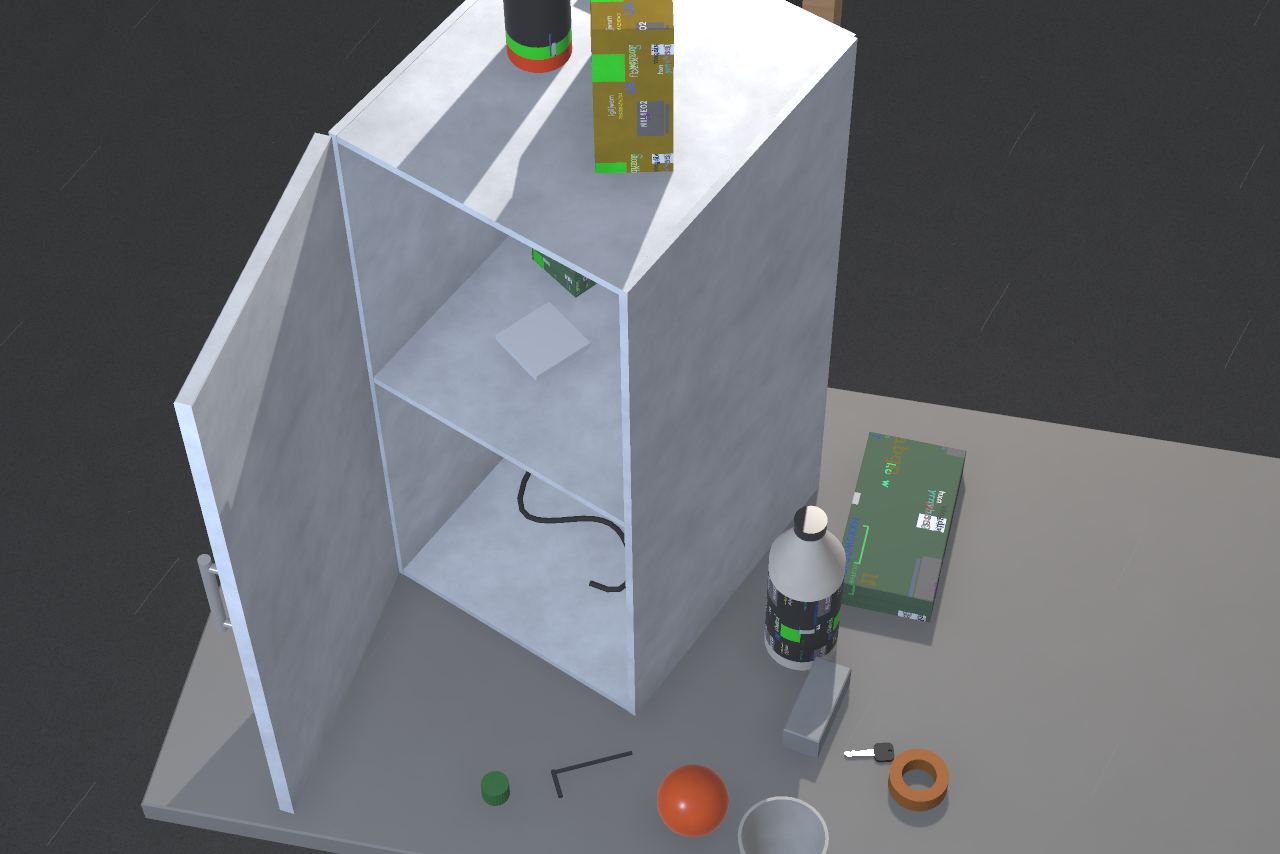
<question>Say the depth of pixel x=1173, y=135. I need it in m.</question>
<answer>3.85</answer>
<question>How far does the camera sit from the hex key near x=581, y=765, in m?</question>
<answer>2.33</answer>
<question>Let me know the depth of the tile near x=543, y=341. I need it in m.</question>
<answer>2.22</answer>
